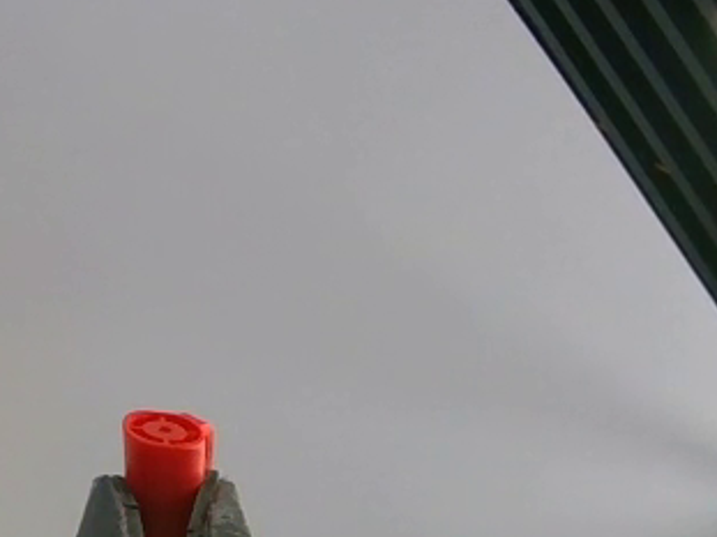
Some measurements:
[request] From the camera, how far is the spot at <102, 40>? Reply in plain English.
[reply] Looks like 34.9 inches.
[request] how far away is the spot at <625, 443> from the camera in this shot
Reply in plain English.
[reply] I'd estimate 37.7 inches.
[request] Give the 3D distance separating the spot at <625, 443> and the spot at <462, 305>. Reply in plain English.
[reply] About 7.8 inches, straight-line.
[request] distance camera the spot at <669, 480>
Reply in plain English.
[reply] It's 38.0 inches away.
